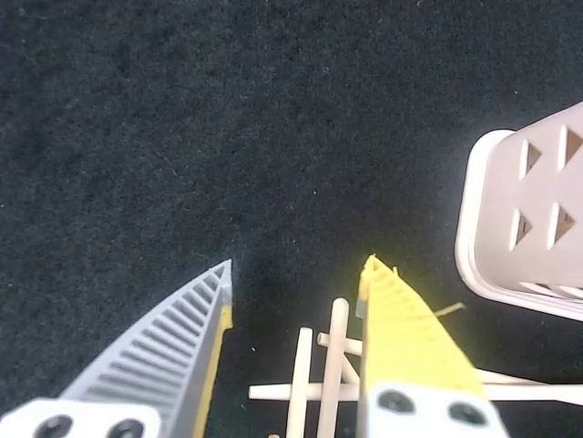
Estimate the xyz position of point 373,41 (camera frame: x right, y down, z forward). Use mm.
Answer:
(39, -73, 177)

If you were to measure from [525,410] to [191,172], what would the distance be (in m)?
0.162

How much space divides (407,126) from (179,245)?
0.105 m

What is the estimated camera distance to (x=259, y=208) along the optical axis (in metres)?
0.156

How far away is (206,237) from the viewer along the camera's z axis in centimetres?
15.1

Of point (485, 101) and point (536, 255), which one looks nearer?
point (536, 255)

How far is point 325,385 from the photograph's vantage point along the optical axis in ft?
0.481

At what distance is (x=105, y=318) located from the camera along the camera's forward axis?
0.461 ft

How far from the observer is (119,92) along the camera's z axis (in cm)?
15.2

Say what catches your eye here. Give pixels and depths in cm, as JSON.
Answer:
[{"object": "basket", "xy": [527, 219], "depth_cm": 14.0}]

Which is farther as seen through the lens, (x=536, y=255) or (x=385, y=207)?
(x=385, y=207)

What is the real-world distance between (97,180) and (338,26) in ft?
0.374

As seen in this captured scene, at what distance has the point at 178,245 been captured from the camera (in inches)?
5.85

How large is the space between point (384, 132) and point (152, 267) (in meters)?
0.106

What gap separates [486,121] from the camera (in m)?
0.183

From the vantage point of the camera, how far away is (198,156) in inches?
6.08

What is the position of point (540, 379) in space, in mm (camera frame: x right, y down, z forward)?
(107, 68, 170)
